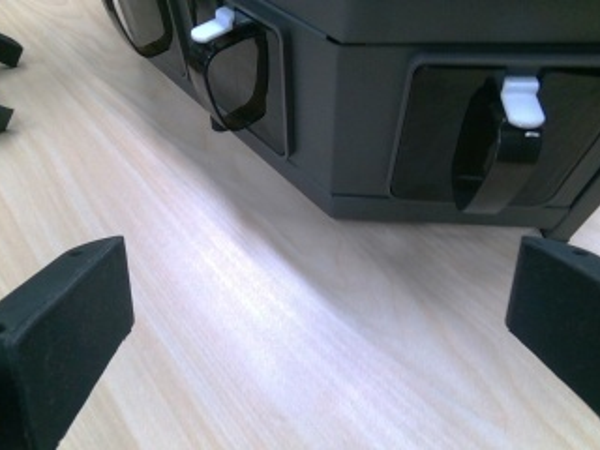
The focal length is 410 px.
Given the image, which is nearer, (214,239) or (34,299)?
(34,299)

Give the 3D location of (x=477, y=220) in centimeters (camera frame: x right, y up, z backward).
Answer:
(9.8, 0.3, -22.9)

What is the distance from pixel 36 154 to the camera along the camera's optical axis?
0.937 feet

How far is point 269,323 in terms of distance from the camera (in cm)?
21.1

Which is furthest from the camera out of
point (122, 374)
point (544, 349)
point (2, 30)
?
point (2, 30)

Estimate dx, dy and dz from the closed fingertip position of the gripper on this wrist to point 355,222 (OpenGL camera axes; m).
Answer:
(0.029, 0.010, -0.137)

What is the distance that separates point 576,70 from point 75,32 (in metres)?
0.42

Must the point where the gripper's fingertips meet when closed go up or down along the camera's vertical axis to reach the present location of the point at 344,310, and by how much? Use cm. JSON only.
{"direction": "down", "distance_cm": 3.6}

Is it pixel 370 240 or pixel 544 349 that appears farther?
pixel 370 240

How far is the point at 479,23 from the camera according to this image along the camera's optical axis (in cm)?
14.3

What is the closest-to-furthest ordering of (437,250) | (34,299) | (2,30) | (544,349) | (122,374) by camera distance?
1. (34,299)
2. (544,349)
3. (122,374)
4. (437,250)
5. (2,30)

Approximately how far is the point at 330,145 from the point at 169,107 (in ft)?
0.58

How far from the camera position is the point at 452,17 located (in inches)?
5.57

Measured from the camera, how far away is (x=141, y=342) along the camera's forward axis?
20.3cm

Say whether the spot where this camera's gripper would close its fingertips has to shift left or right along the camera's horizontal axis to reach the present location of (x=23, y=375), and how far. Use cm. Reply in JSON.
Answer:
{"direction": "left", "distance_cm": 4.4}

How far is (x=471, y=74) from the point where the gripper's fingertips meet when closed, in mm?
98

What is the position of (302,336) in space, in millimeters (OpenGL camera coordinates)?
(1, -57, -206)

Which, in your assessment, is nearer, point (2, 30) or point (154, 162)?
point (154, 162)

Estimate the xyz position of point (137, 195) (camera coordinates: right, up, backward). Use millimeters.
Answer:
(-106, 19, -262)

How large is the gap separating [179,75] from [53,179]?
11.7 centimetres

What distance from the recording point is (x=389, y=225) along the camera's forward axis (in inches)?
9.77

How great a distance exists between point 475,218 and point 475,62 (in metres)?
0.10

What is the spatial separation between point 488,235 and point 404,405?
0.375 ft

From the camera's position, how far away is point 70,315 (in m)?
0.07

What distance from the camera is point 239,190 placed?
26.5 cm

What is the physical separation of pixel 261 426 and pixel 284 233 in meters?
0.11

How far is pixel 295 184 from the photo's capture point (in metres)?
0.25
